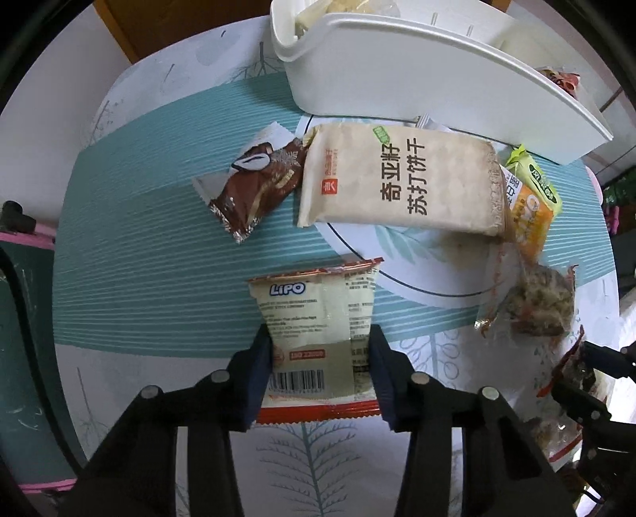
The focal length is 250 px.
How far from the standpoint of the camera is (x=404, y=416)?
0.205 feet

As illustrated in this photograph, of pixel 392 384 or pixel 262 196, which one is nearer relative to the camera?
pixel 392 384

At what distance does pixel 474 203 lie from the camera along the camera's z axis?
4.18 inches

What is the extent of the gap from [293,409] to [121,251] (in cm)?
15.9

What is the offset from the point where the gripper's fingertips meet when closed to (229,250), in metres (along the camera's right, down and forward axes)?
(-0.049, -0.046, 0.004)

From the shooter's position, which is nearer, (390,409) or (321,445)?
(390,409)

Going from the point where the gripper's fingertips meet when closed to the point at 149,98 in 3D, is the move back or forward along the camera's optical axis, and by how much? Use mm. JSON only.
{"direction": "forward", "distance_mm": 40}

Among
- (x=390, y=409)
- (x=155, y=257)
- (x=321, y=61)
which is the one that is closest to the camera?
(x=390, y=409)

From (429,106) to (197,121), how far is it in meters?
0.176

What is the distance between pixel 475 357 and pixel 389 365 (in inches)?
3.03

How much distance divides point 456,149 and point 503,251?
6.5cm

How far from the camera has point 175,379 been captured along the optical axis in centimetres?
12.1

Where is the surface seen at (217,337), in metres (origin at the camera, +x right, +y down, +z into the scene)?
(-0.055, 0.038, 0.126)

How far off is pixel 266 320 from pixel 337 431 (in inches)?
2.94

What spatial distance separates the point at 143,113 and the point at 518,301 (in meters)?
0.354

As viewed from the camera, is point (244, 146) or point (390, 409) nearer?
point (390, 409)

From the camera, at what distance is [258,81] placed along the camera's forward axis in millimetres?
161

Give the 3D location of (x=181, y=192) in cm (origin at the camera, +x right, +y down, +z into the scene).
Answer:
(-9.2, -5.3, 14.3)

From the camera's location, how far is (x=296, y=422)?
0.359 feet

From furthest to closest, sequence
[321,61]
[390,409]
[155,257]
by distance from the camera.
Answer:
1. [155,257]
2. [321,61]
3. [390,409]

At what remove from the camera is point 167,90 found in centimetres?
16.9

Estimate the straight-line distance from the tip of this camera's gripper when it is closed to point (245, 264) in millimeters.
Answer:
54

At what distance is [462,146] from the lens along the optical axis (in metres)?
0.106

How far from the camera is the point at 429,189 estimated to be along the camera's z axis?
11.1 centimetres

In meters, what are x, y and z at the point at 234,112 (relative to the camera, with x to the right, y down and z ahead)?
(-0.063, -0.122, 0.154)

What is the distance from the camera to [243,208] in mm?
118

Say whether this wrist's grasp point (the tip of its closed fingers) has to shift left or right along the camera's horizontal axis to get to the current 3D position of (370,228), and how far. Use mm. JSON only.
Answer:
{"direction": "right", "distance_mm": 30}
